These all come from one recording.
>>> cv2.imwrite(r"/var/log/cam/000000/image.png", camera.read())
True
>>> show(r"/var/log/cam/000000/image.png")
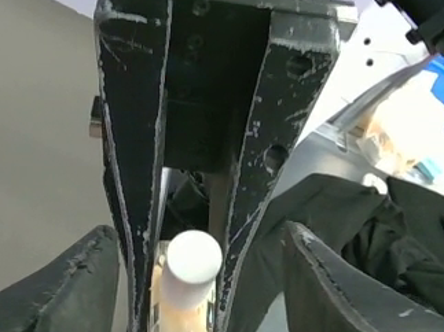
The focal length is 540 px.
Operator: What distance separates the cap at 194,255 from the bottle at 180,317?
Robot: Approx. 1.3 in
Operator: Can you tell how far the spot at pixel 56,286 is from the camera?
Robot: Approx. 3.8 in
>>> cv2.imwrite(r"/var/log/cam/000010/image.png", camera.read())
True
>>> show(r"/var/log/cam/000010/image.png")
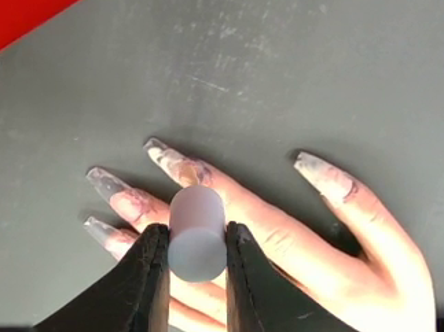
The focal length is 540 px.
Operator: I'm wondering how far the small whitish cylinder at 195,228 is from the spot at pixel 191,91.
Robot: Approx. 2.4 in
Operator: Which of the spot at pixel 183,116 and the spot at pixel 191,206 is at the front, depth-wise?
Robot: The spot at pixel 191,206
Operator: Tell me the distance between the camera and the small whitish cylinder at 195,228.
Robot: Approx. 5.2 in
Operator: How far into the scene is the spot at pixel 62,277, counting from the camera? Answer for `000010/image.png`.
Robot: Approx. 8.1 in
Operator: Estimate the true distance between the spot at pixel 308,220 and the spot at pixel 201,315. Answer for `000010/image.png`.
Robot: Approx. 2.3 in
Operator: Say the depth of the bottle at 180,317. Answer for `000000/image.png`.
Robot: Approx. 6.6 in
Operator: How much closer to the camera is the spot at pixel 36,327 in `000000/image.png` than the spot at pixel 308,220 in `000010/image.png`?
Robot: 5.8 in
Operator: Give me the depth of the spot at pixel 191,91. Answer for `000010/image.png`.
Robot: Approx. 7.1 in
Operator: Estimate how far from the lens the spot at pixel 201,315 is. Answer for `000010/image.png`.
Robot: Approx. 8.6 in
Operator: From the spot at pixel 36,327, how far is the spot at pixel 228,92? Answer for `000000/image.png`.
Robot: Approx. 4.8 in
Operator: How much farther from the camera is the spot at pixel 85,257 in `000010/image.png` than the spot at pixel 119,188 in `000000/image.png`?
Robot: 1.0 in
